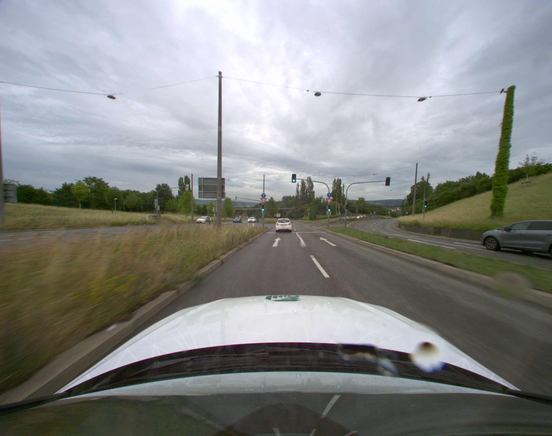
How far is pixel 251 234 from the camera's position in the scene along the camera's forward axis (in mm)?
14195

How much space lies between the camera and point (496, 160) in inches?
649

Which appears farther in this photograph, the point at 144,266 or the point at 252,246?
the point at 252,246

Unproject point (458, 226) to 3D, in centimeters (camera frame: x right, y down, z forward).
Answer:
(1555, 82, 1800)

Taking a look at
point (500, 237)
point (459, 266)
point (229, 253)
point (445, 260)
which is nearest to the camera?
point (459, 266)

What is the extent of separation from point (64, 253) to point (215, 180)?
1186 centimetres

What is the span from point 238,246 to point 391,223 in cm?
4613

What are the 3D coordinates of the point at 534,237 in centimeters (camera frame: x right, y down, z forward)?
(1108, 87, 900)

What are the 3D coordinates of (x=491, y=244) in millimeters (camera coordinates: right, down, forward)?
(11208, 1456, 10927)

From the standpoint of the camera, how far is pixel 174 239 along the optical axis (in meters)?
8.48

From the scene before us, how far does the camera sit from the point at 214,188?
619 inches

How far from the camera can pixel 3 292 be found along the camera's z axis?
246cm

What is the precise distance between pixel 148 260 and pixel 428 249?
9.46 metres

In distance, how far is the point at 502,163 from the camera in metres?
16.2

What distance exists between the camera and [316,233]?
19375 millimetres

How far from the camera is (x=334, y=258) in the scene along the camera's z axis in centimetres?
773

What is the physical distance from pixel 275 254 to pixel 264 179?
45.6 metres

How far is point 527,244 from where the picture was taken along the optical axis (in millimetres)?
9206

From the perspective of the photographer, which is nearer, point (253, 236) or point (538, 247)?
point (538, 247)

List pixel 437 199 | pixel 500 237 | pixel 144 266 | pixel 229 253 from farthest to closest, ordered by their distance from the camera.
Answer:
pixel 437 199 → pixel 500 237 → pixel 229 253 → pixel 144 266

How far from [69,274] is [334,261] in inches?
257

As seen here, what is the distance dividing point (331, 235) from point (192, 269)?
13701 millimetres

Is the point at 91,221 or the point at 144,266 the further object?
the point at 91,221
